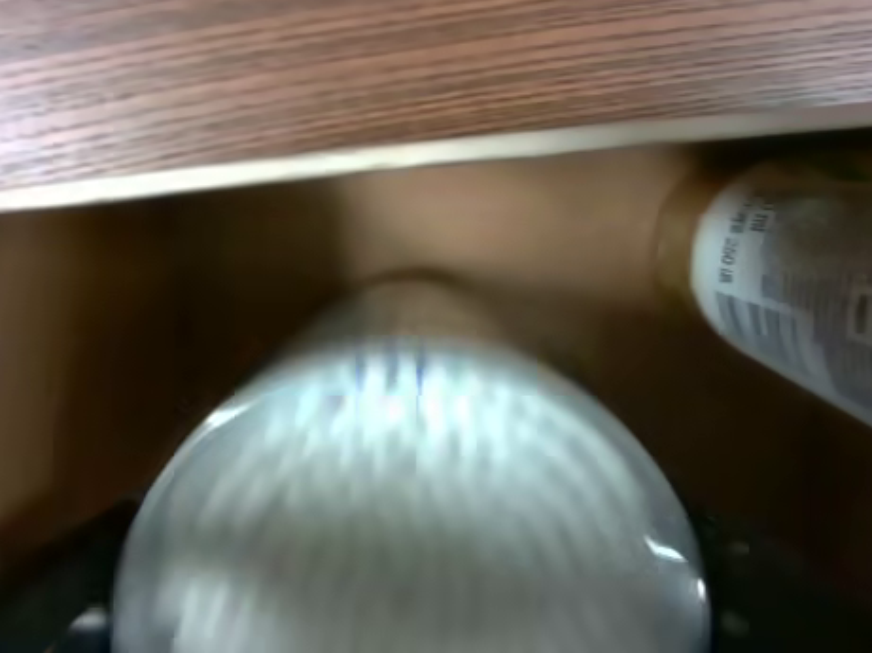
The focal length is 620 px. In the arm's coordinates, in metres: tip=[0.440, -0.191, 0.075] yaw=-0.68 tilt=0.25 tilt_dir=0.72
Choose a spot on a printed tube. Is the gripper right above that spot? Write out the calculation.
Printed tube: pixel (871, 322)
Going straight down, the gripper lands at: (411, 530)
Offset right in the picture: about 0.070 m
Offset up in the picture: about 0.033 m
Picture right, in the arm's axes = (cos(yaw), sin(yaw)) = (cos(-0.68), sin(-0.68)) = (0.778, -0.629)
Picture up, in the arm's axes = (-sin(yaw), cos(yaw)) = (0.629, 0.778)
Move = offset right * picture right + offset up * picture up = 0.070 * (0.778, -0.629) + 0.033 * (0.629, 0.778) = (0.075, -0.018) m
Target = tip + move = (0.440, -0.191) + (0.075, -0.018) = (0.515, -0.209) m
Length of the move = sqrt(0.075^2 + (-0.018)^2) = 0.077 m
Lined up (within 0.02 m)? 0.077 >= 0.02, so no
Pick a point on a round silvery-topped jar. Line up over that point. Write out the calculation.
Round silvery-topped jar: pixel (407, 502)
Going straight down, the gripper lands at: (411, 530)
Offset right in the picture: about -0.001 m
Offset up in the picture: about 0.017 m
Picture right, in the arm's axes = (cos(yaw), sin(yaw)) = (cos(-0.68), sin(-0.68)) = (0.778, -0.629)
Picture up, in the arm's axes = (-sin(yaw), cos(yaw)) = (0.629, 0.778)
Move = offset right * picture right + offset up * picture up = -0.001 * (0.778, -0.629) + 0.017 * (0.629, 0.778) = (0.010, 0.014) m
Target = tip + move = (0.440, -0.191) + (0.010, 0.014) = (0.450, -0.177) m
Length of the move = sqrt(0.010^2 + 0.014^2) = 0.017 m
Lined up before the move (within 0.02 m)? 0.017 < 0.02, so yes
